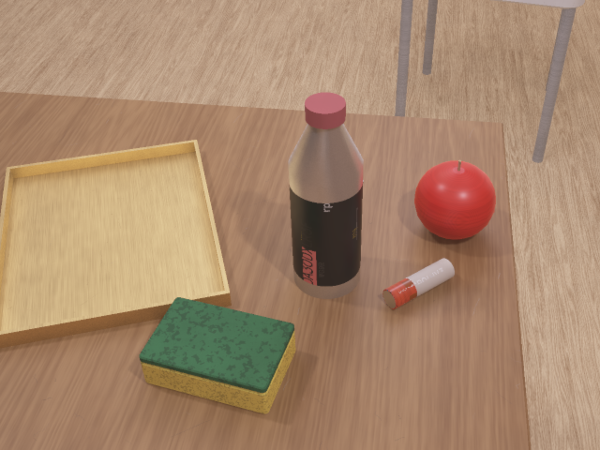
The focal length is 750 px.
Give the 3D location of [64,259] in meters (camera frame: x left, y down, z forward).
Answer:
(0.212, 0.031, 0.678)

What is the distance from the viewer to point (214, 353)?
55.1 centimetres

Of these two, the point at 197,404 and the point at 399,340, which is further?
the point at 399,340

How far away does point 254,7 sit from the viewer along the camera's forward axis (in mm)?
2764

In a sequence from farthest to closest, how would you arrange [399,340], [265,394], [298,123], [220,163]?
[298,123]
[220,163]
[399,340]
[265,394]

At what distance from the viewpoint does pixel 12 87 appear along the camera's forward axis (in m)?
2.36

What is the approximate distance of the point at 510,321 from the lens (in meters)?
0.61

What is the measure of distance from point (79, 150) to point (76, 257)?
0.18 metres

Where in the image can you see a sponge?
[219,354]

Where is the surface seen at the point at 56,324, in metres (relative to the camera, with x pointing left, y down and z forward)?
(0.194, 0.080, 0.601)

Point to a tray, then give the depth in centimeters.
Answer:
(102, 244), 69.2 centimeters

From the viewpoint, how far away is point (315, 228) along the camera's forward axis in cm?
58.4

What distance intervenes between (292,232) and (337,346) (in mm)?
99

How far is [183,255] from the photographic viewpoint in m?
0.68

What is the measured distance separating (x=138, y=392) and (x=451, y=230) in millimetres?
296

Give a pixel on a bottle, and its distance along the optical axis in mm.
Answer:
[325,201], 565 mm

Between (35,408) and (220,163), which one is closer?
(35,408)

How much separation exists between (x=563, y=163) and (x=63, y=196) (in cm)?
154.2

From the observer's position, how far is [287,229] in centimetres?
70.5

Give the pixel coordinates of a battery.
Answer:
(418, 283)

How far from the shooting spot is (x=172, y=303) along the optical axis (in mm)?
615
